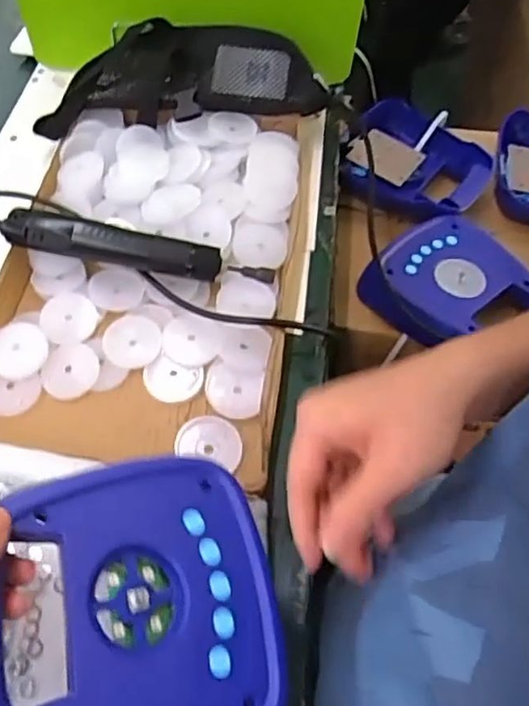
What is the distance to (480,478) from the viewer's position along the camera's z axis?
1.252ft

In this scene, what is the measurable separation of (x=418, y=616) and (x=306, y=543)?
68mm

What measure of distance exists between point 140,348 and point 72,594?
23.4 cm

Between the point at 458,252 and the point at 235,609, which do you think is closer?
the point at 235,609

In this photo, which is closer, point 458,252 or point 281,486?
point 281,486

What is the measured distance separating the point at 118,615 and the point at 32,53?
692mm

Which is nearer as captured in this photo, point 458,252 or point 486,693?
point 486,693

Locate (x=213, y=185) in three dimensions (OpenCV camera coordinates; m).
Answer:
(-0.055, -0.174, 0.600)

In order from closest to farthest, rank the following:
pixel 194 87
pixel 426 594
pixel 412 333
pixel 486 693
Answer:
pixel 486 693, pixel 426 594, pixel 194 87, pixel 412 333

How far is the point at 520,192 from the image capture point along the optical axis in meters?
0.806

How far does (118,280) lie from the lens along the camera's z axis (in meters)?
0.550

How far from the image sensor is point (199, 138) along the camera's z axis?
60.5 centimetres

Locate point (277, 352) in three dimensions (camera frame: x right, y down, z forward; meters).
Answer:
(0.006, -0.005, 0.504)

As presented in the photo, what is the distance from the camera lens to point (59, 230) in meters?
0.515

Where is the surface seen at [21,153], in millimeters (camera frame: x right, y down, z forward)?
(-288, -237, 652)

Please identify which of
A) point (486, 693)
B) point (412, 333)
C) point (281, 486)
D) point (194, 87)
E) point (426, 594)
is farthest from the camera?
point (412, 333)

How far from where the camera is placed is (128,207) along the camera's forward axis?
58.7cm

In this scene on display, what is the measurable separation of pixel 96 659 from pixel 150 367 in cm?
24.3

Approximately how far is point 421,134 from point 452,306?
273 millimetres

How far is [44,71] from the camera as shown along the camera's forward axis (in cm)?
71.3

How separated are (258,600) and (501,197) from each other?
0.628 m

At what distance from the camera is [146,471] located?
37.2 centimetres

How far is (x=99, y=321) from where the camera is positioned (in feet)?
1.736
